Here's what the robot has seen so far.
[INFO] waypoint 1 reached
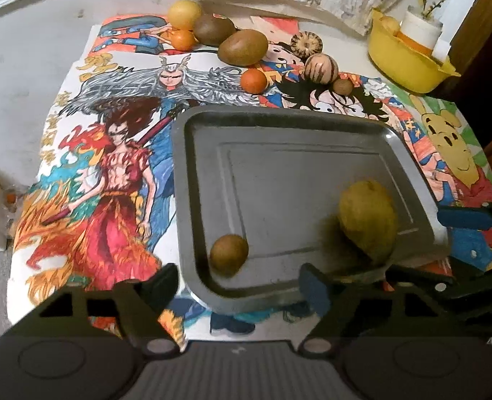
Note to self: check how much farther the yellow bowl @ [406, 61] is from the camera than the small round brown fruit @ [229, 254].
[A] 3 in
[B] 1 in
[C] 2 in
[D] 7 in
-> [D] 7 in
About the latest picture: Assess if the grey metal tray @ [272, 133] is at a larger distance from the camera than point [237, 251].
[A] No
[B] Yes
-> [B] Yes
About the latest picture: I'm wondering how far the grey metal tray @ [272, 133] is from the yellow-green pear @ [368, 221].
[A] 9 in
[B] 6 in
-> [B] 6 in
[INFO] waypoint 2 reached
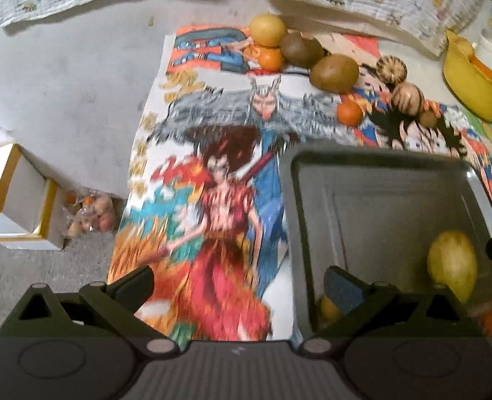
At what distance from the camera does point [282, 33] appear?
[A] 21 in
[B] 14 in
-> [B] 14 in
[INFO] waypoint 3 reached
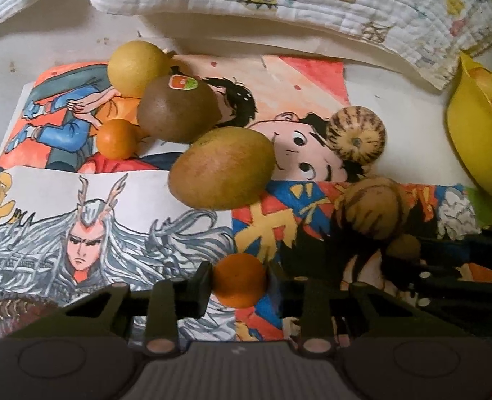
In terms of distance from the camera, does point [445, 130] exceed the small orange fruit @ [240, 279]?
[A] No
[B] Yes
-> [B] Yes
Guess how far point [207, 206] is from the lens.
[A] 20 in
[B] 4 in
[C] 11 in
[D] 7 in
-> [D] 7 in
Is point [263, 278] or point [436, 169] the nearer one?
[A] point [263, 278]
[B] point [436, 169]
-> [A] point [263, 278]
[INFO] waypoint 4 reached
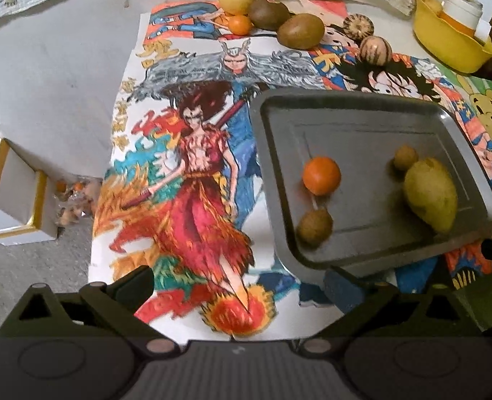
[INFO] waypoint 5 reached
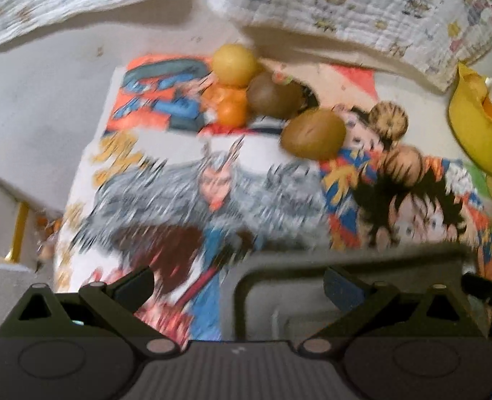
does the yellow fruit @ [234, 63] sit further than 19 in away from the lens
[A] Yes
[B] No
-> [B] No
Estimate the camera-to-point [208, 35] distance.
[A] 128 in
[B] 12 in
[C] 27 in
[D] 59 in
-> [B] 12 in
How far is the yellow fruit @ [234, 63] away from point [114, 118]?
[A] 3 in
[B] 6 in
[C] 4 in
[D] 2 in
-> [B] 6 in
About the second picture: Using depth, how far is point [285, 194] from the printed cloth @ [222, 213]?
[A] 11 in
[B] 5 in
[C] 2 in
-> [C] 2 in
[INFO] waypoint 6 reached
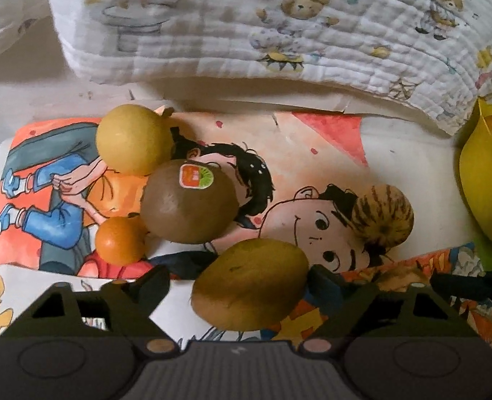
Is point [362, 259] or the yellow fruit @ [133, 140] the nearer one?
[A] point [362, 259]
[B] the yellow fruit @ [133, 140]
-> [B] the yellow fruit @ [133, 140]
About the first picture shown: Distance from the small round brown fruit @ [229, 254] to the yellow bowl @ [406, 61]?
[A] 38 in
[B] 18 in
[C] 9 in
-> [B] 18 in
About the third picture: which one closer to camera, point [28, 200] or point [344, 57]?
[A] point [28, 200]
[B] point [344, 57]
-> [A] point [28, 200]
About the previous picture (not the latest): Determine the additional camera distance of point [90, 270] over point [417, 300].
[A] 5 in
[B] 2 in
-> [A] 5 in
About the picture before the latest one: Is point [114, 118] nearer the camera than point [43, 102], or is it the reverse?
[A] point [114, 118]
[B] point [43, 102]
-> [A] point [114, 118]
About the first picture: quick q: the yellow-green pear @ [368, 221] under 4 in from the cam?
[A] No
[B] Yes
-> [A] No
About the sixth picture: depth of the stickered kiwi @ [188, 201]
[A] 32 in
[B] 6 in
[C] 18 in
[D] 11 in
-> [B] 6 in
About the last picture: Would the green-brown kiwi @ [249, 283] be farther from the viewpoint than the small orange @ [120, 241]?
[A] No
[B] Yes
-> [A] No
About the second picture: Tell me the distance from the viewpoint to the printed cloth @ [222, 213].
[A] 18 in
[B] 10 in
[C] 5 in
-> [B] 10 in
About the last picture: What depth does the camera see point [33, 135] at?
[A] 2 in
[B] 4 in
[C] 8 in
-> [C] 8 in
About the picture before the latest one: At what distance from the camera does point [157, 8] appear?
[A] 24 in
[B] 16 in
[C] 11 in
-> [C] 11 in
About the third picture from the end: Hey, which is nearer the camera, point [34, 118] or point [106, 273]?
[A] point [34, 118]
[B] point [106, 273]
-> [B] point [106, 273]
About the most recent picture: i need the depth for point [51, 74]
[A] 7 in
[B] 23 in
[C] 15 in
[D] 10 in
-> [A] 7 in
